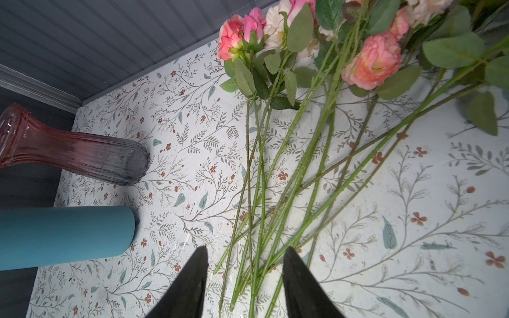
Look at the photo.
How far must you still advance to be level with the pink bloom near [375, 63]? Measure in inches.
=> 7.3 inches or so.
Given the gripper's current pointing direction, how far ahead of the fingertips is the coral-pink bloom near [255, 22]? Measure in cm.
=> It's 33.0 centimetres.
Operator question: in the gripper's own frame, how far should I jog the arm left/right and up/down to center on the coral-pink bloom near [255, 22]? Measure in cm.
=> It's 1.3 centimetres right and 14.6 centimetres up in the gripper's frame.
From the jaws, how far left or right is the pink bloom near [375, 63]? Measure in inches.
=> From here, 6.2 inches right.
